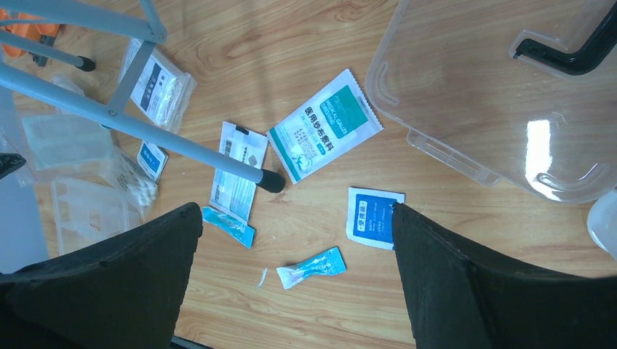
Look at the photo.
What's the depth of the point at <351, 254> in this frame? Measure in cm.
Around 28.9 centimeters.
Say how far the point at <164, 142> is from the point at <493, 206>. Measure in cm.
Around 25.0 centimeters.
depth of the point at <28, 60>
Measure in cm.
Around 54.3 centimeters.
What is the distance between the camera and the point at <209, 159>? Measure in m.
Around 0.261 meters.
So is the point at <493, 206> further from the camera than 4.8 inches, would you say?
Yes.
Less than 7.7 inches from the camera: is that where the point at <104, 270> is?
Yes.
